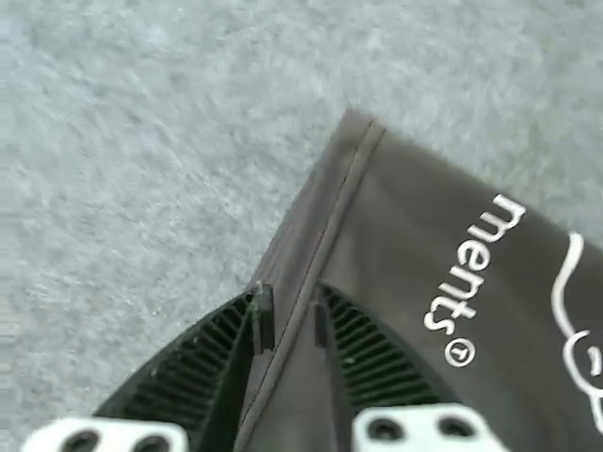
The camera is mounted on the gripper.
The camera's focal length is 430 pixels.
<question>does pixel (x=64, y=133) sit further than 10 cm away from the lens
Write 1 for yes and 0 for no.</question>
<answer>1</answer>
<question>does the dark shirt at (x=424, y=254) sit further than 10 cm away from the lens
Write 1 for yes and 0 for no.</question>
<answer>1</answer>
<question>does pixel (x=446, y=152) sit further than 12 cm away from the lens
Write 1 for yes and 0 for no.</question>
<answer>1</answer>
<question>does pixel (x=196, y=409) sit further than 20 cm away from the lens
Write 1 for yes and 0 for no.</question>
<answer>0</answer>
